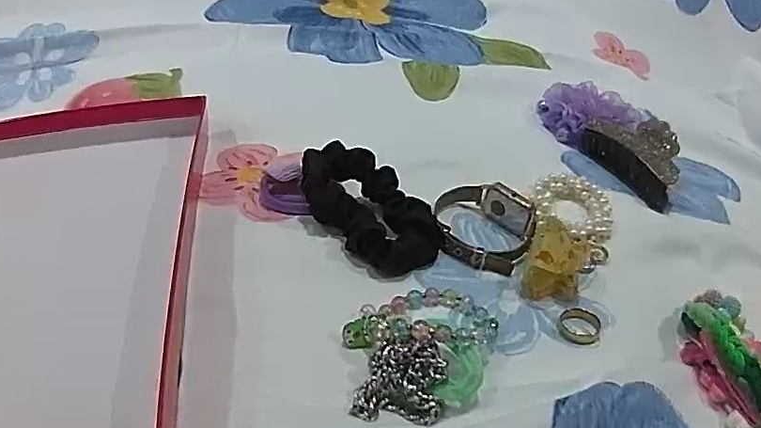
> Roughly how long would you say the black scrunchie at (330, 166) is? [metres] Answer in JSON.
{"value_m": 0.088}
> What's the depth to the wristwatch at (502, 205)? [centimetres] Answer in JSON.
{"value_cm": 33.6}
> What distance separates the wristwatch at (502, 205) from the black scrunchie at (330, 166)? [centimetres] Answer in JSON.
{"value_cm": 10.6}
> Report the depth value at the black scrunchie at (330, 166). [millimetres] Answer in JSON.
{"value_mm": 307}
